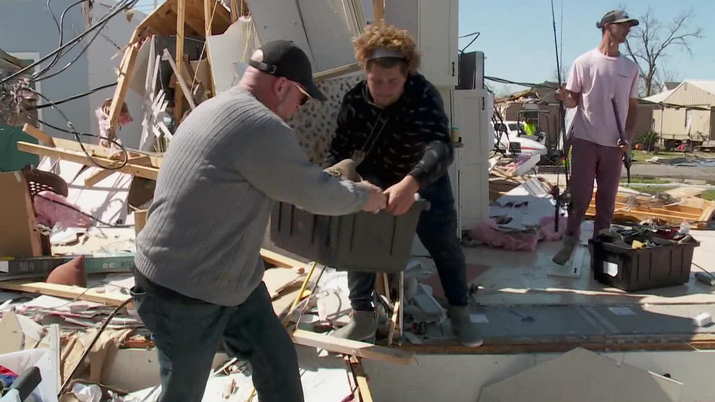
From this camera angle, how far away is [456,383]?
295cm

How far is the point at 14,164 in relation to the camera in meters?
8.80

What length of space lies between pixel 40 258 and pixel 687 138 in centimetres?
2850

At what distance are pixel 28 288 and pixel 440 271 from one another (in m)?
2.56

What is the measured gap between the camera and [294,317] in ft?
10.1

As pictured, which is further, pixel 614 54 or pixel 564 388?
pixel 614 54

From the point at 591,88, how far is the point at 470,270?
5.15 ft

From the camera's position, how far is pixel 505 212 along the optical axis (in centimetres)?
621

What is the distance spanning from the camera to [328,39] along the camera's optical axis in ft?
12.3

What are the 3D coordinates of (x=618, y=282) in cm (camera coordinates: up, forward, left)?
(-54, 378, -173)

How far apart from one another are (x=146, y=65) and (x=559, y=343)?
19.5 feet

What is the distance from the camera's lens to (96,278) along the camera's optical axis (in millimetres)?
3958

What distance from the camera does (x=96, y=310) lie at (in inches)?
127

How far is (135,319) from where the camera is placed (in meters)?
3.09

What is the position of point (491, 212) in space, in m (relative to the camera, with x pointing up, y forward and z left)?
(-0.13, 6.18, -1.45)

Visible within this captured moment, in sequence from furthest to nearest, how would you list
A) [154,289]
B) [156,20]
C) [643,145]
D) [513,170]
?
[643,145] → [513,170] → [156,20] → [154,289]

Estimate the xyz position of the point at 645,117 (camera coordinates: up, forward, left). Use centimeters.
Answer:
(441, 2991, -1512)

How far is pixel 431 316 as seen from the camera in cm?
313

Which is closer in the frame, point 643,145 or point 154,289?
point 154,289

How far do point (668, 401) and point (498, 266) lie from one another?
1.65 m

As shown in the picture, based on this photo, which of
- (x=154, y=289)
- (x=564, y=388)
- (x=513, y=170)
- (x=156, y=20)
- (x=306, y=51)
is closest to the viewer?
(x=154, y=289)

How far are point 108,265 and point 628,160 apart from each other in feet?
12.6

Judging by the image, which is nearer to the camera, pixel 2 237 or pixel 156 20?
pixel 2 237
